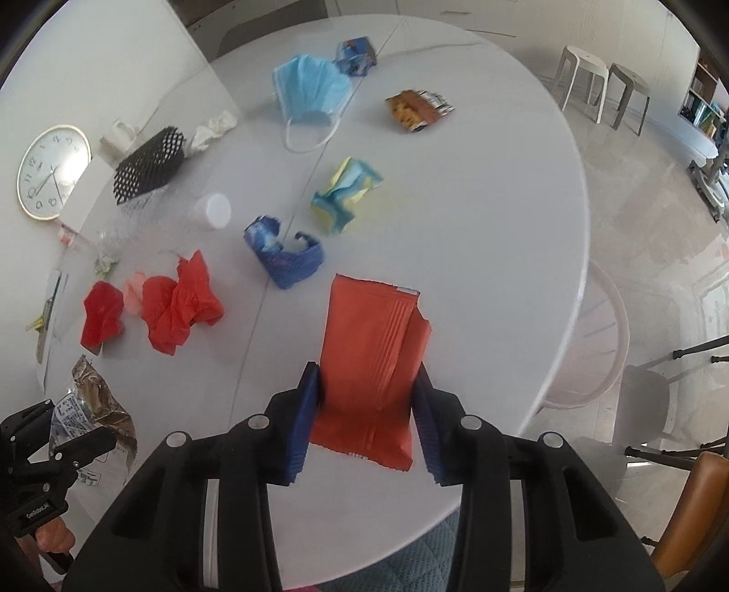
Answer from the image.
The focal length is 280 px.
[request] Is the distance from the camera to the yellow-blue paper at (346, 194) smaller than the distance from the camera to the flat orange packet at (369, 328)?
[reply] no
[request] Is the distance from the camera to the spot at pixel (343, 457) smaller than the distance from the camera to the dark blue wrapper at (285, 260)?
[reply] yes
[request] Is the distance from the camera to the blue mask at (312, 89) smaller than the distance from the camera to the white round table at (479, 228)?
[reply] no
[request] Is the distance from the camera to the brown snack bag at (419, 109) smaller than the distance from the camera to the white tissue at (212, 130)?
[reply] yes
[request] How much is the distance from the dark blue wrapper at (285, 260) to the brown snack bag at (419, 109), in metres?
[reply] Around 0.180m.
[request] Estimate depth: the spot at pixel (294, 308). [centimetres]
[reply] Somewhere near 18.8cm.
